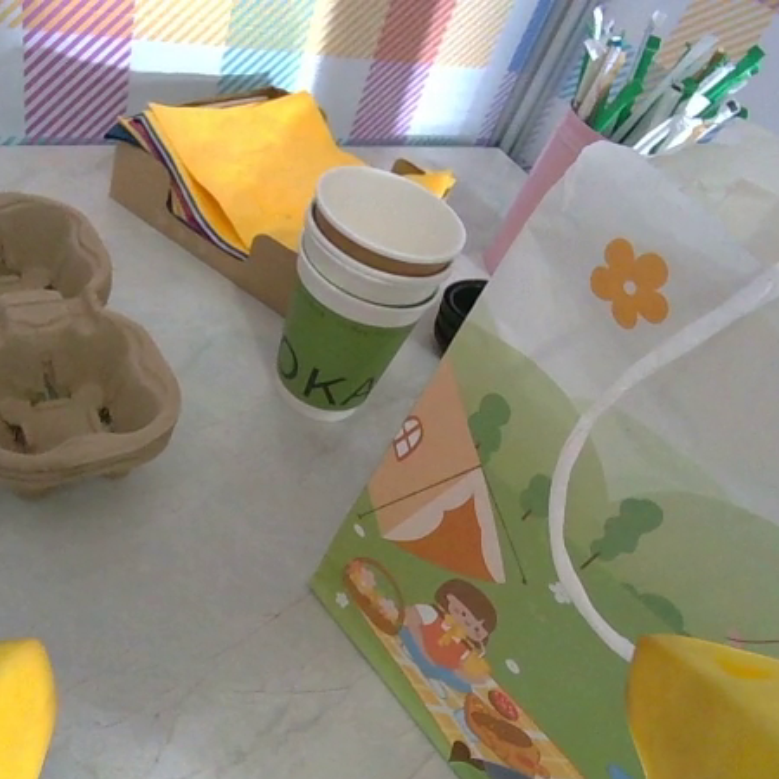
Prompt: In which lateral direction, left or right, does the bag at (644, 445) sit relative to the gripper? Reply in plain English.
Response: The bag at (644, 445)? right.

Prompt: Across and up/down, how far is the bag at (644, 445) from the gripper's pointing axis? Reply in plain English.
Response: The gripper should go 93 mm to the right and 24 mm down.

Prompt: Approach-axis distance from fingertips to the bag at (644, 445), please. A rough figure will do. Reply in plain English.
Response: About 111 mm along the axis.

